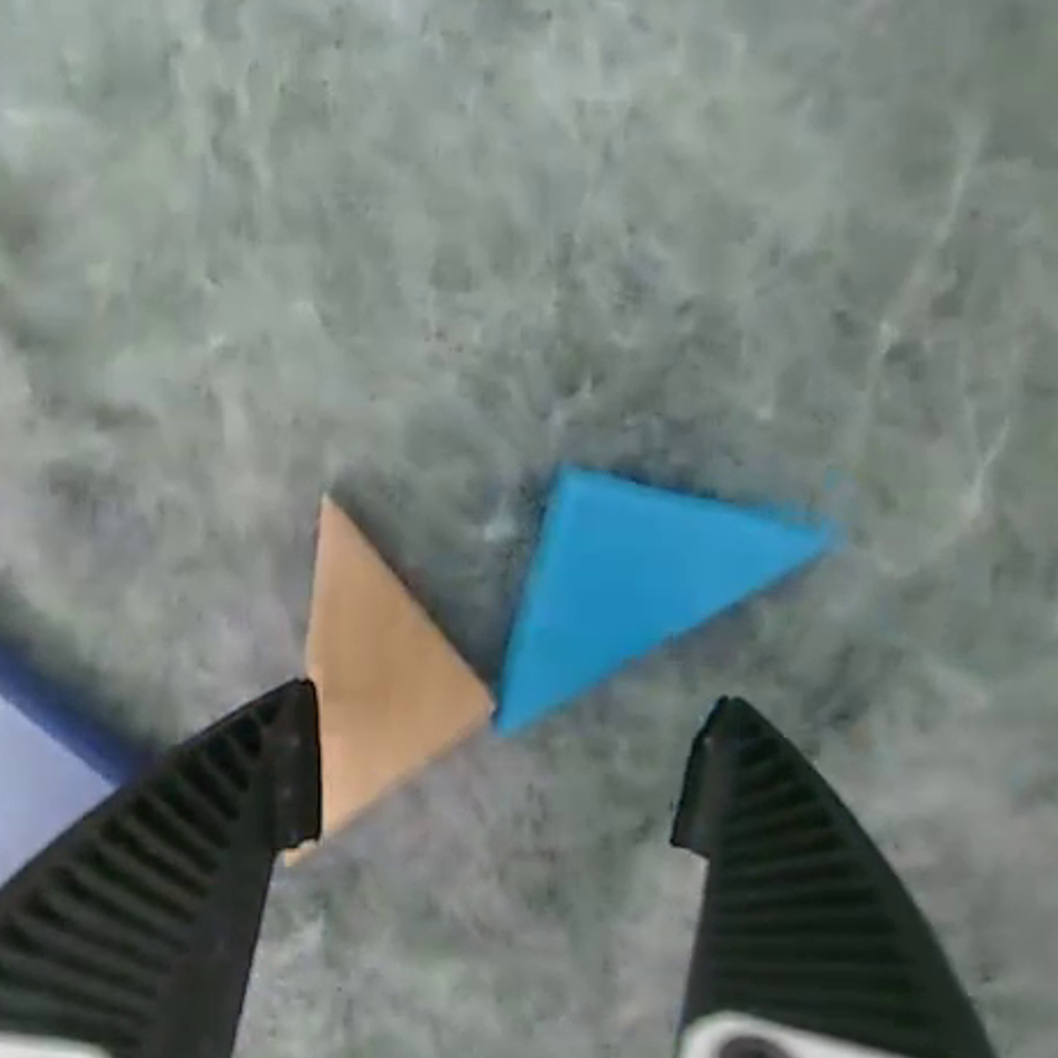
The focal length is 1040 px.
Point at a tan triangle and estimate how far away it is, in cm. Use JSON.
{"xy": [374, 694], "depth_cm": 13.5}
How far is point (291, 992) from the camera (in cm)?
15.0
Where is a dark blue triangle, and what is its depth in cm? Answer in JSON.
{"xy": [12, 747], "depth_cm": 13.3}
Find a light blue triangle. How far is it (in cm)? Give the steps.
Pixel: (632, 579)
Edge pixels: (568, 466), (668, 637)
Size in pixels = √((668 - 568)² + (637 - 466)²) = 198 px
Actual size ≈ 2.6 cm
Depth = focal length · actual size / size in pixels = 1040 · 2.6 / 198 = 13.7 cm
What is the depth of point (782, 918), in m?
0.09
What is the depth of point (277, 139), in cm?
12.4
